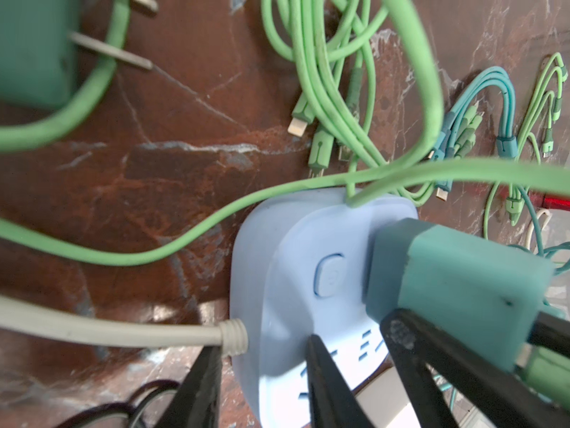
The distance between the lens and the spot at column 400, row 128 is 15.5 cm.
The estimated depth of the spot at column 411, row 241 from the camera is 8.9 cm.
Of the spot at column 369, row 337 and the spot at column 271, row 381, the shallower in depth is the spot at column 271, row 381.
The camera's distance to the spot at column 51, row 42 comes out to 3.9 cm.
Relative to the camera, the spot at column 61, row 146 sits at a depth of 6.0 cm.
